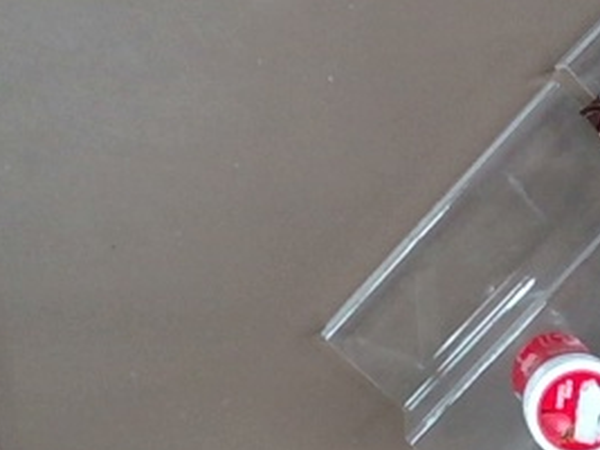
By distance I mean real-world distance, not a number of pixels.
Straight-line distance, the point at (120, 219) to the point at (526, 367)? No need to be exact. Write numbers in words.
three hundred twenty-two millimetres
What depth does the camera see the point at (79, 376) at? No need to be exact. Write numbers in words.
six hundred forty-five millimetres
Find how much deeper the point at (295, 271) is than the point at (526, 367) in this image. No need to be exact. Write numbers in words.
two hundred millimetres
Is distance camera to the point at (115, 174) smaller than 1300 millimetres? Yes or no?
yes
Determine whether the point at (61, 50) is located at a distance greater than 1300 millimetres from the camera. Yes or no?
no
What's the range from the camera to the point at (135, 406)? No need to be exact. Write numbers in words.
six hundred forty millimetres
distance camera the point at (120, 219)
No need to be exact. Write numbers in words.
six hundred thirty-one millimetres
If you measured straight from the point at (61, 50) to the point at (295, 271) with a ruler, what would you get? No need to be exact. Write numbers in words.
two hundred nine millimetres
